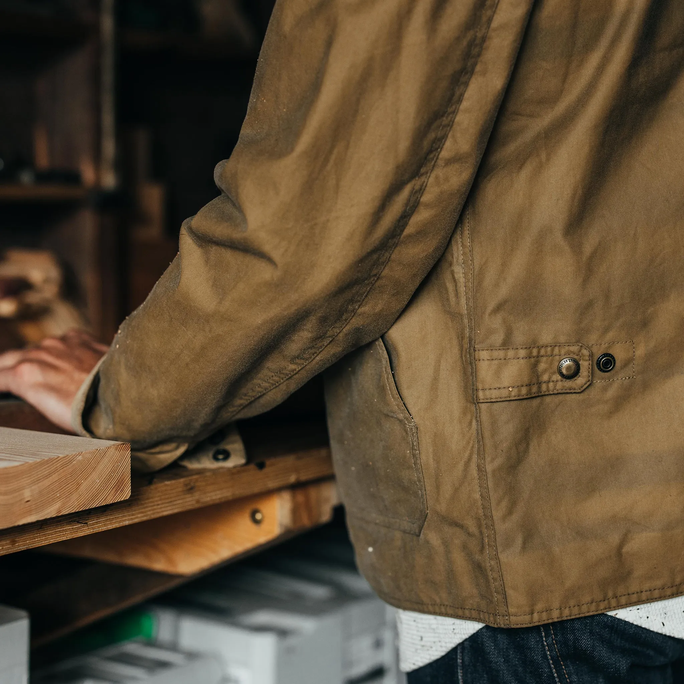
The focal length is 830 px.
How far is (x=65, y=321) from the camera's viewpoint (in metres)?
2.08

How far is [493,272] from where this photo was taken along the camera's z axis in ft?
2.33

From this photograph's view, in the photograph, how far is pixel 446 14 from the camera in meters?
0.60

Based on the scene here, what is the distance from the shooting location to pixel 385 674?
3.94 feet

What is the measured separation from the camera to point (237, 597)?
1.18 meters

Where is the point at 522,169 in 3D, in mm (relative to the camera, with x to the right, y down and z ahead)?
(152, -146, 704)

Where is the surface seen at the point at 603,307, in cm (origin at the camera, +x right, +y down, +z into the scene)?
(23, -3, 74)

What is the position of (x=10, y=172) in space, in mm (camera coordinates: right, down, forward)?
(-814, -415, 2049)

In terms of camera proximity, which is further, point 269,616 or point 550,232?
point 269,616

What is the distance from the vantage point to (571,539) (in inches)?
29.1

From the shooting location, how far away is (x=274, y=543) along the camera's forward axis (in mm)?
1001

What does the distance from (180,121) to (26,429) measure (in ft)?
6.80

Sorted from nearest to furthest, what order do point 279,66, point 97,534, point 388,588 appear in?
point 279,66 < point 388,588 < point 97,534

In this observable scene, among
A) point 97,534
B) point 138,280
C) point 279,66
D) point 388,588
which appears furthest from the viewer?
point 138,280

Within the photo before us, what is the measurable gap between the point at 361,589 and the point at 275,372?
1.91 feet

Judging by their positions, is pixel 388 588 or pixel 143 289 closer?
pixel 388 588

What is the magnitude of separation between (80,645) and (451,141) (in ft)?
2.68

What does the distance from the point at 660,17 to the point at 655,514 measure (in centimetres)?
43

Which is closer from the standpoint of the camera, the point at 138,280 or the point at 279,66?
the point at 279,66

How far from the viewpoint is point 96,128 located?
2.11m

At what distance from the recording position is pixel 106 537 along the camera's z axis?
0.96 m

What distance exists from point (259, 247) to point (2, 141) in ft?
6.20

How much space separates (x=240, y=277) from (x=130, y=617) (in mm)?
663
